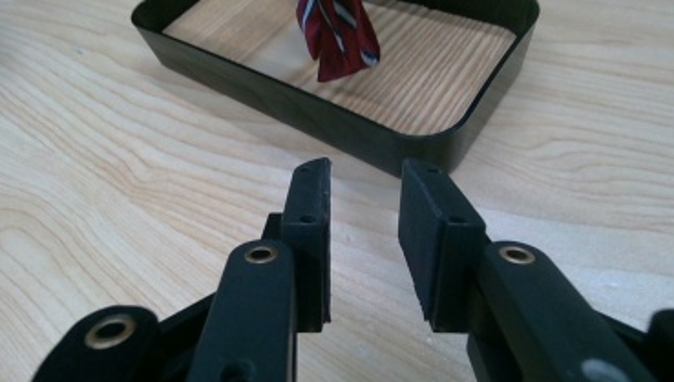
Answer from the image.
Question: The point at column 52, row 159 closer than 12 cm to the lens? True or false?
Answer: False

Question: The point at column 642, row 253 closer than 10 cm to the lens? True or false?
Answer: False

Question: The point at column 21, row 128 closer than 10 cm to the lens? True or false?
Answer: False

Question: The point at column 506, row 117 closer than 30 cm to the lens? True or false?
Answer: True

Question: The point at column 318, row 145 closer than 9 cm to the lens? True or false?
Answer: False

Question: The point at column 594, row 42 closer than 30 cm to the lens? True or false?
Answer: True

